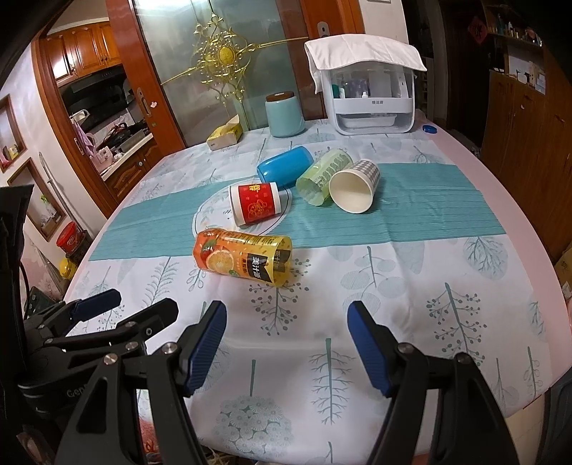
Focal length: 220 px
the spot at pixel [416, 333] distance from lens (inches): 7.7
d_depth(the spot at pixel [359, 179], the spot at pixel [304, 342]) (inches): 2.9
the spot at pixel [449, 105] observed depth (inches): 72.2
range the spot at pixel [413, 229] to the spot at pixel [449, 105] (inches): 122.4
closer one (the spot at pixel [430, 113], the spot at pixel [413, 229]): spot at pixel [413, 229]
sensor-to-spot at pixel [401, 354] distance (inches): 2.8
